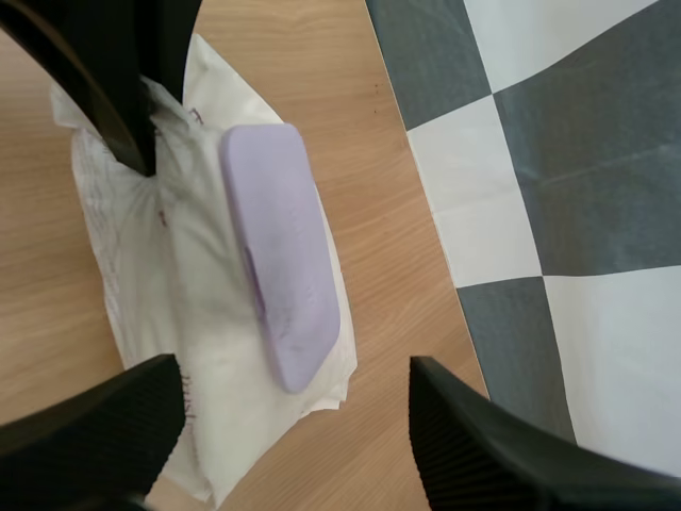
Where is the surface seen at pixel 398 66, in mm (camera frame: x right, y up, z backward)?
(49, 172, -366)

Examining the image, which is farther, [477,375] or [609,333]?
[477,375]

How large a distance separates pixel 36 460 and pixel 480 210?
351mm

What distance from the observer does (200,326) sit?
0.153 meters

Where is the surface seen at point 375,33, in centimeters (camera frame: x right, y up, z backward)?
(2.9, 20.4, -36.9)

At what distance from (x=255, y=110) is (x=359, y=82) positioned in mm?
170

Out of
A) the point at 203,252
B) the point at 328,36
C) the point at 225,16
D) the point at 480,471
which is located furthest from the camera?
the point at 328,36

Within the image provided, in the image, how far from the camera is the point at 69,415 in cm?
7.5

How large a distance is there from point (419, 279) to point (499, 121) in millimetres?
147

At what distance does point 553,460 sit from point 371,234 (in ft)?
0.933

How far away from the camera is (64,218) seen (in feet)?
0.690

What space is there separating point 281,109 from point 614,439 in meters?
0.361

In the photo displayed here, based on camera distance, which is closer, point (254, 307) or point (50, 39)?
point (50, 39)

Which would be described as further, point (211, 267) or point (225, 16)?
point (225, 16)

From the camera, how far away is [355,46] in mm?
353

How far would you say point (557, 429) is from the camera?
361 mm

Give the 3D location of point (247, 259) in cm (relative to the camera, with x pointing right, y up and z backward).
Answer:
(-3.5, 0.0, -15.3)

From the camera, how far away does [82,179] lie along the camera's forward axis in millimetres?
170

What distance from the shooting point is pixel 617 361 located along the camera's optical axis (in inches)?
11.99

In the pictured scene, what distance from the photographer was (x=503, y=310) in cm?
37.6

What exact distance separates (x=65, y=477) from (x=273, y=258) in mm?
104

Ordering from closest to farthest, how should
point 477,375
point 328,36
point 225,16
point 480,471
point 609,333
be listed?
point 480,471
point 225,16
point 609,333
point 328,36
point 477,375

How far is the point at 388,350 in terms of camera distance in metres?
0.338
